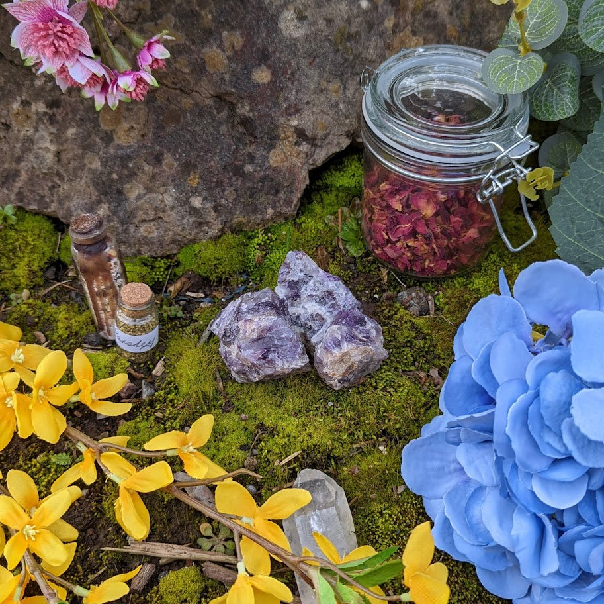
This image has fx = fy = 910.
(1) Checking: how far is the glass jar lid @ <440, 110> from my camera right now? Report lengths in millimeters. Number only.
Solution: 538
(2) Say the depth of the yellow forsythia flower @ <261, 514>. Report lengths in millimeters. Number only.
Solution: 424
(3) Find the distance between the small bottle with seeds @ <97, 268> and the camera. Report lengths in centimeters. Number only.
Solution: 51.8
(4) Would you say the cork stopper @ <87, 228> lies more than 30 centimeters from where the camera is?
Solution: Yes.
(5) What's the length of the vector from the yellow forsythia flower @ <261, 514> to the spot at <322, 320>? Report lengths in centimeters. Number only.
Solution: 13.8
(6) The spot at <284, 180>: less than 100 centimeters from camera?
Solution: Yes.
